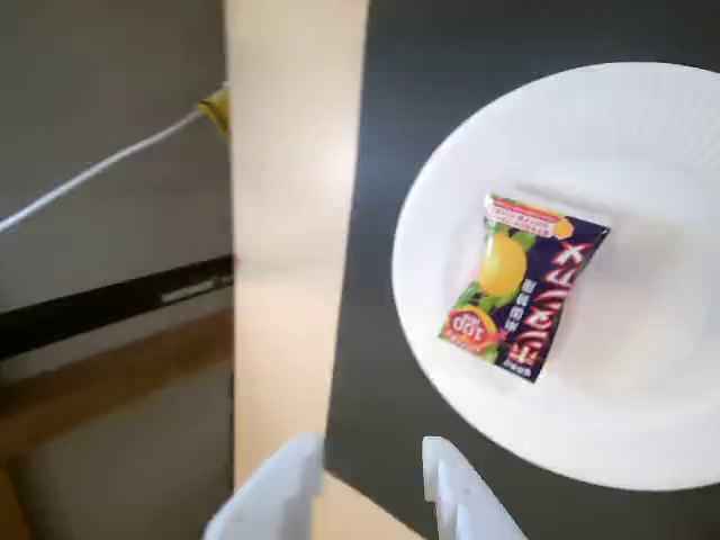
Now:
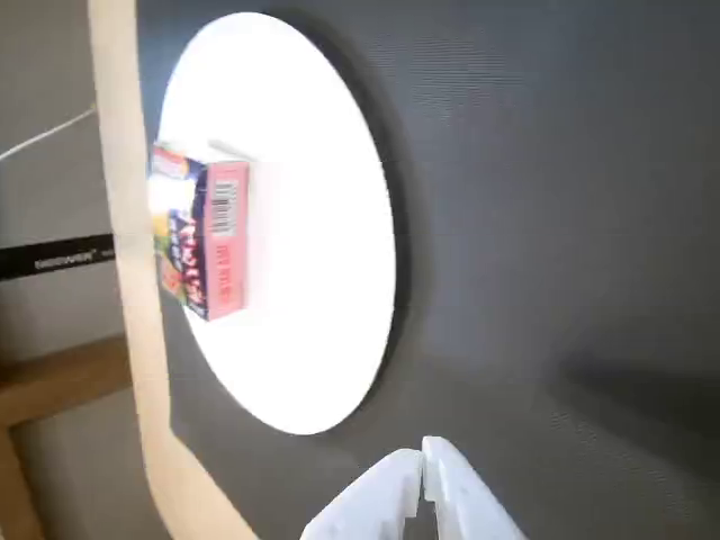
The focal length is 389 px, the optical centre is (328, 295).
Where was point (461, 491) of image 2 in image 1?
on the gripper
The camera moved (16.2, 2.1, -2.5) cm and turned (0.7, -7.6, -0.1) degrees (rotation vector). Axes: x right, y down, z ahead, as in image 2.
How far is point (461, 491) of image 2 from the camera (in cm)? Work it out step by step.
In image 1: it moves with the camera, so can't triangulate
Estimated depth ≈ 6.7 cm
